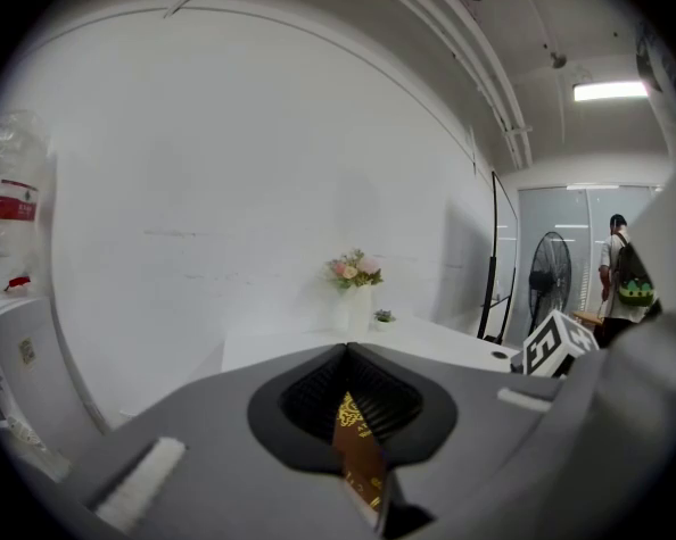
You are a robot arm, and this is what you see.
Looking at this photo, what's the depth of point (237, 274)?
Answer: 467 mm
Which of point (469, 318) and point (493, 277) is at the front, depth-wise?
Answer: point (493, 277)
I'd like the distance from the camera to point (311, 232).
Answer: 569 mm
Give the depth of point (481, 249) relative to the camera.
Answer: 1526 mm
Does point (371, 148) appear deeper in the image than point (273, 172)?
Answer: yes
